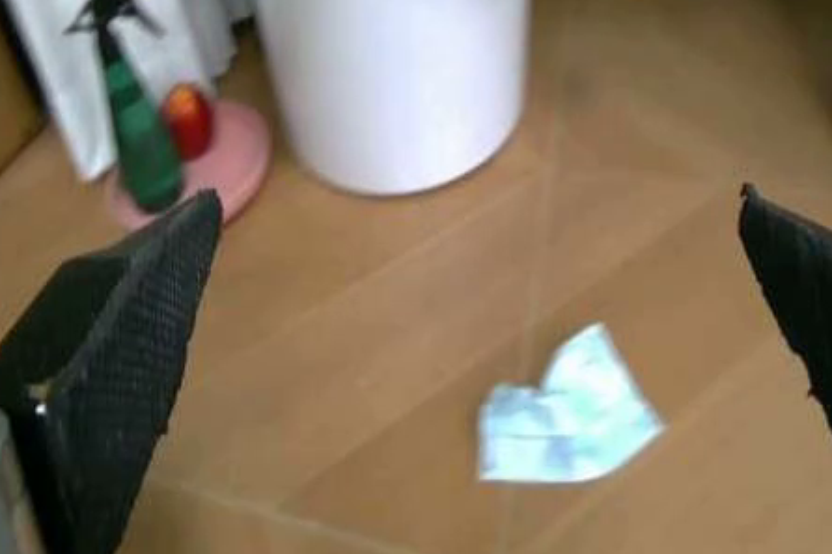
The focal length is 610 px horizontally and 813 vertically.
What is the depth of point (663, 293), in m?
0.63
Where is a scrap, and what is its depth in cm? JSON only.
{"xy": [569, 413], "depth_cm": 54.5}
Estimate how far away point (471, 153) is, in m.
0.75
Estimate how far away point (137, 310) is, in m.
0.09
